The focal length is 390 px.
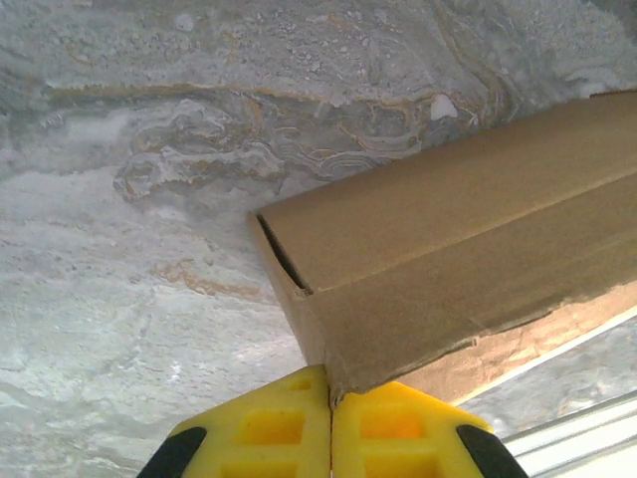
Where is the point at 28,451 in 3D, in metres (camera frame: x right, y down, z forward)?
(-0.193, 0.139, 0.253)

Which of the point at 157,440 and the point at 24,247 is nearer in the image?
the point at 24,247

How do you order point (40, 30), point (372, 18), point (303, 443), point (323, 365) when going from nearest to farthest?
point (303, 443) < point (323, 365) < point (40, 30) < point (372, 18)

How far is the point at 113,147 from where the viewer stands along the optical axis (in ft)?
0.768

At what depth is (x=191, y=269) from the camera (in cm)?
25.7

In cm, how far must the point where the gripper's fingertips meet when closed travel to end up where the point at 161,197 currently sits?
19.4

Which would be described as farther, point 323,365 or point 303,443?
point 323,365

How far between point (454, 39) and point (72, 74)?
24.7 cm

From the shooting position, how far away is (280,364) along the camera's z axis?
28.5cm

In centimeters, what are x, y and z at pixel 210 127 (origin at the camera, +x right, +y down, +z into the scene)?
(-7.1, -7.0, 24.5)

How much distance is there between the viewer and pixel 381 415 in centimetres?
7.0

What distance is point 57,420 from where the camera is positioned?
25.4 cm

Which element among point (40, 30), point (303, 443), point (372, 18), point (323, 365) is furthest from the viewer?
point (372, 18)

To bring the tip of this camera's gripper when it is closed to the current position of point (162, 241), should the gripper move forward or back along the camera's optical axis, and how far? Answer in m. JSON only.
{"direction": "forward", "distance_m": 0.157}

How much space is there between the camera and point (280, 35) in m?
0.246

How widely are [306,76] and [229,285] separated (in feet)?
0.485

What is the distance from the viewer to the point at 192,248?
0.255 metres

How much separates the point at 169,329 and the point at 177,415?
6.5cm

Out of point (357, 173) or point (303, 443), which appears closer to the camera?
point (303, 443)

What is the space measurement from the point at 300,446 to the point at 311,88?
9.29 inches

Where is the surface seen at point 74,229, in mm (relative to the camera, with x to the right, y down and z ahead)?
(-152, -6, 236)

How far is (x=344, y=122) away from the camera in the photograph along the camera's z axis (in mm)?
265

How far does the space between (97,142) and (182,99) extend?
0.187 feet

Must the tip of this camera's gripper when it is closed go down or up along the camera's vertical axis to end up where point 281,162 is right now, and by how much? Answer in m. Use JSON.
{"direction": "up", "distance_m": 0.086}

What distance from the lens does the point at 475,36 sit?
0.910 feet

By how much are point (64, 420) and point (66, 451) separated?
0.023 m

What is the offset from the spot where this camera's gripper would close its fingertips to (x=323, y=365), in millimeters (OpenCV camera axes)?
(-1, -7, -7)
